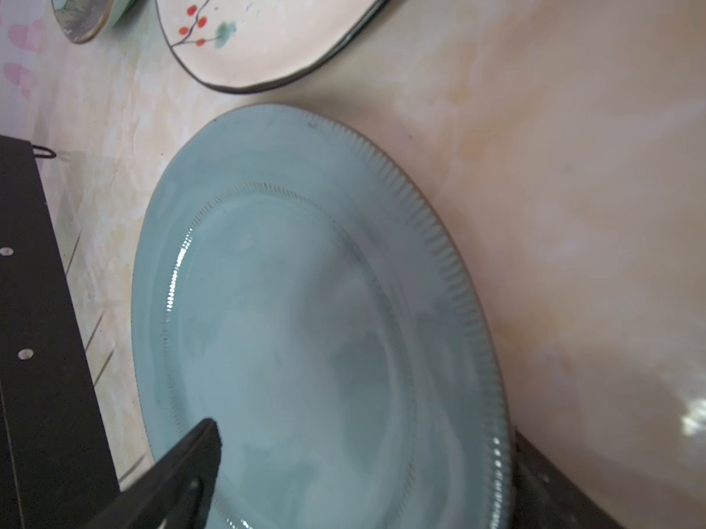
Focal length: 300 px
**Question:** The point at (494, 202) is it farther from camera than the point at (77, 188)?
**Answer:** No.

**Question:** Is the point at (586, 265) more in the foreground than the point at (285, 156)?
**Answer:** Yes.

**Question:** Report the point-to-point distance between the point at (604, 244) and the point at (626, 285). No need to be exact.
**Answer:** Around 1 centimetre, point to point.

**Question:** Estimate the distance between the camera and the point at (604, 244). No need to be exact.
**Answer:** Around 8 centimetres.

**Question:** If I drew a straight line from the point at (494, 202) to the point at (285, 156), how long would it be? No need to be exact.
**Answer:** The distance is about 8 centimetres.

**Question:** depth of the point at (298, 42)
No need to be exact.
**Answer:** Somewhere near 12 centimetres.

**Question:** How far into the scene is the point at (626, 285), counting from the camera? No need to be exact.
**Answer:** 8 centimetres from the camera.

